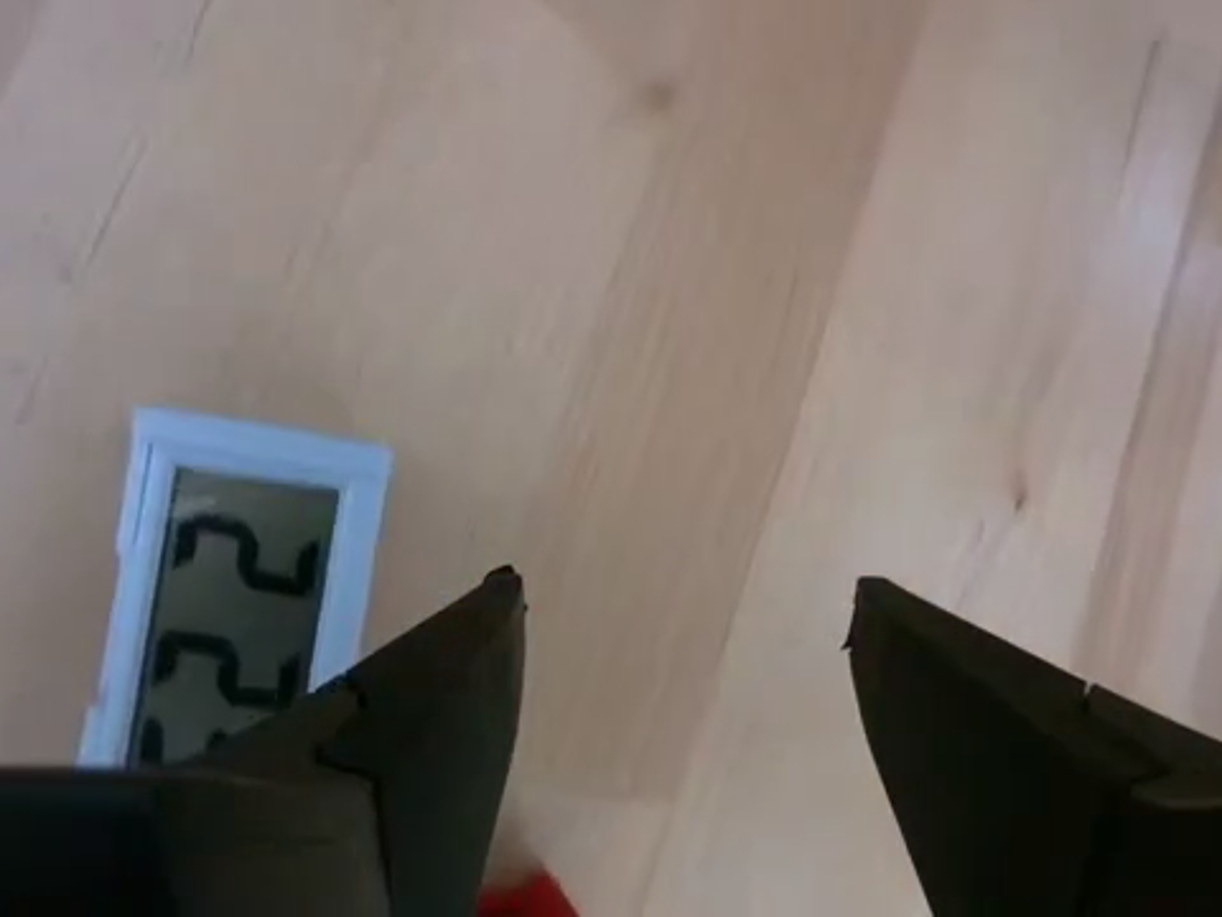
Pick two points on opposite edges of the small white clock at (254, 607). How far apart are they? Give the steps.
Actual span ≈ 3.3 cm
Endpoints: (117, 585), (363, 626)
Span in pixels = √((363 - 117)² + (626 - 585)²) = 249 px
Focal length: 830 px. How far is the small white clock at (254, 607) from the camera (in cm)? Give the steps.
Distance from the camera = focal length × actual span / span in pixels = 830 × 3.3 / 249 = 11.0 cm
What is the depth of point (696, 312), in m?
0.159
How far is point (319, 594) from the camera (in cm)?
12.1
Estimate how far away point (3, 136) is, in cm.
11.7
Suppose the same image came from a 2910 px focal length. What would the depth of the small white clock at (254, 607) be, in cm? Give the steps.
Distance from the camera = focal length × actual span / span in pixels = 2910 × 3.3 / 249 = 38.6 cm
